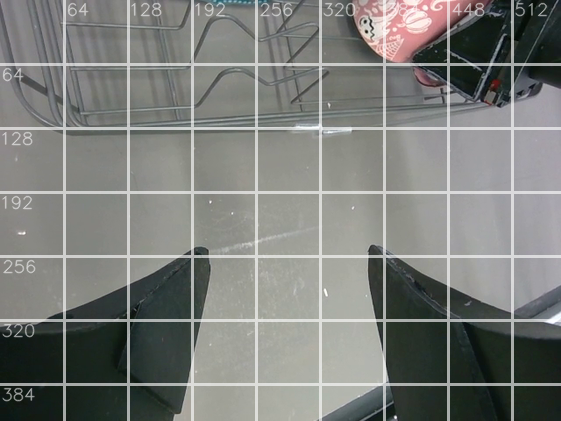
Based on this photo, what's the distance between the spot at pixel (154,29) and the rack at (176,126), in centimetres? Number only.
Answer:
7.7
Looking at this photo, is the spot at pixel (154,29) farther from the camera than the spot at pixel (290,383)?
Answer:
no
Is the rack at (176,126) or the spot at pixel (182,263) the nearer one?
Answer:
spot at pixel (182,263)
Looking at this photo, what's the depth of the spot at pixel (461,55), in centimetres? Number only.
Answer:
28.1
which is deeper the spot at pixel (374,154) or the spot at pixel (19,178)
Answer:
spot at pixel (374,154)
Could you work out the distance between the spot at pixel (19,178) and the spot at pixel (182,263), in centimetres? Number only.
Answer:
18.0
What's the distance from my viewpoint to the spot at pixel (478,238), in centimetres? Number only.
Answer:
44.7
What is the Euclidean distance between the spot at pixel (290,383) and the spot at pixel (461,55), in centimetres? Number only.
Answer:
32.3
